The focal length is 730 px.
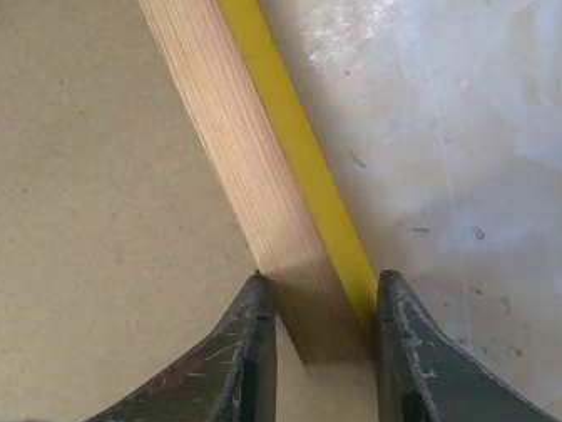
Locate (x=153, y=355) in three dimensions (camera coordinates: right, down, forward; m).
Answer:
(-0.029, 0.034, 0.173)

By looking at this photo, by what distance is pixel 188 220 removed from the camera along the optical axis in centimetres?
16.0

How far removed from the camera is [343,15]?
143mm

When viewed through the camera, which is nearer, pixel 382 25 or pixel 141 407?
pixel 141 407

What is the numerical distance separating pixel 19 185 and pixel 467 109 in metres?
0.10

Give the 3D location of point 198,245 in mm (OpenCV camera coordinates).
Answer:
(-18, 7, 161)

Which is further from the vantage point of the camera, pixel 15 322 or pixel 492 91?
pixel 15 322

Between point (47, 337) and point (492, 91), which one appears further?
point (47, 337)

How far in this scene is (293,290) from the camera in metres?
0.15

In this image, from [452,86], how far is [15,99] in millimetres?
95

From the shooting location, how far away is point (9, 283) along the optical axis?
0.18 m

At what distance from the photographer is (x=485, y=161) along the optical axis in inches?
5.58

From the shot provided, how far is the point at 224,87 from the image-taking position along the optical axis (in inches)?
5.51

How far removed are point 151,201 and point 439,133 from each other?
0.06 m

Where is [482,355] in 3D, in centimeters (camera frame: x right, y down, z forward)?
(4.3, 3.1, 15.3)

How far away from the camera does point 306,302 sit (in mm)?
145

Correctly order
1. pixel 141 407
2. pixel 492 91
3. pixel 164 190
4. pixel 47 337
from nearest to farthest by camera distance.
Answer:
pixel 141 407
pixel 492 91
pixel 164 190
pixel 47 337

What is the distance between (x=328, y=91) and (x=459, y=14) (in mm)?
30

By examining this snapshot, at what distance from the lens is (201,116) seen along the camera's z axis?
14.3cm

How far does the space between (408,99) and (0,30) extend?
3.50 inches

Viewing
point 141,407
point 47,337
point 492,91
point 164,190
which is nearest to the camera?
point 141,407

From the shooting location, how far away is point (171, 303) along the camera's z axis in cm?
16.7

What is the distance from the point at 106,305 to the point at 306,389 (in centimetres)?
5.1
